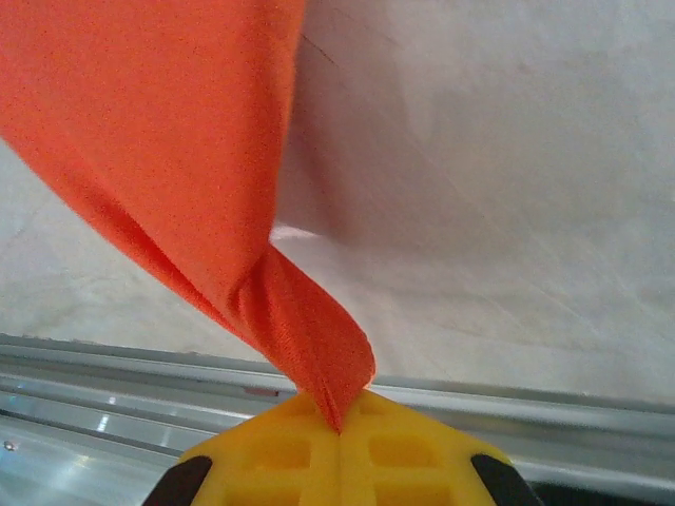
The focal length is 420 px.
Tell me how far into the scene point (499, 392) sits, measured from the camera. Tell me briefly.
Approximately 13.3cm.
distance from camera to point (512, 472)? Answer in a sentence.
I'd estimate 5.9cm.
Is point (347, 40) more in the foreground than point (637, 446)? True or false?
True.
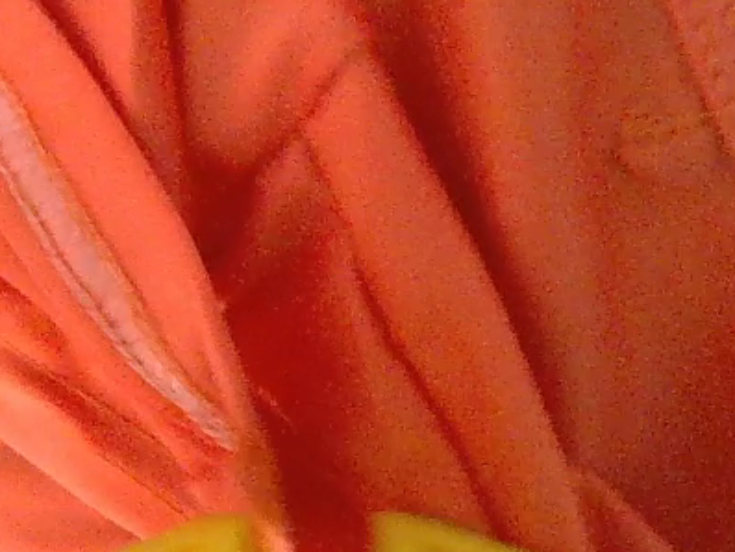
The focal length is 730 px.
Tell me how far into the scene point (356, 108) sits, measured from the camera. Tell me briefly.
Approximately 8.8cm.
distance from camera to point (487, 410)? Answer in a sentence.
I'd estimate 8.9cm.
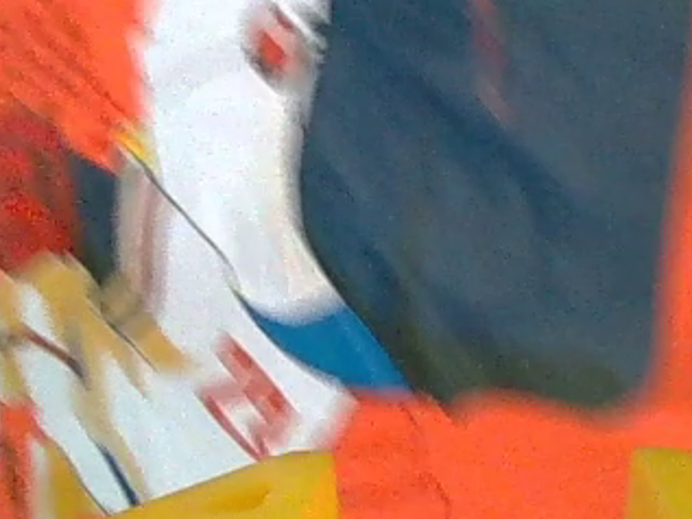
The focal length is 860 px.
Tell me how far into the scene point (160, 354) sits, measured from the camera. Tell me briefly.
Approximately 30.8cm.
distance from camera to point (372, 306)? Answer in a sentence.
I'd estimate 24.3cm.
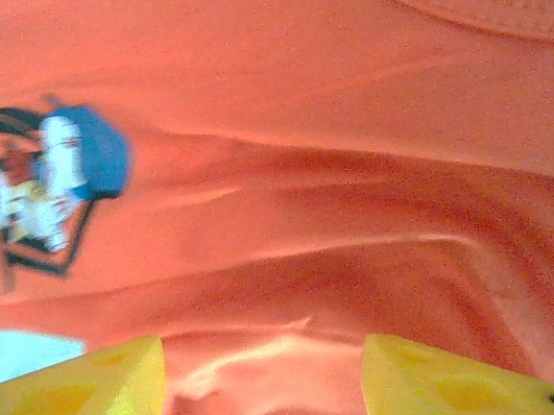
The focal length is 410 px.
Tell me how far into the scene point (216, 228) sits, measured from the camera. Tell me briefly.
Approximately 12.7cm.
distance from camera to point (519, 236)? Answer in a sentence.
I'd estimate 10.3cm.
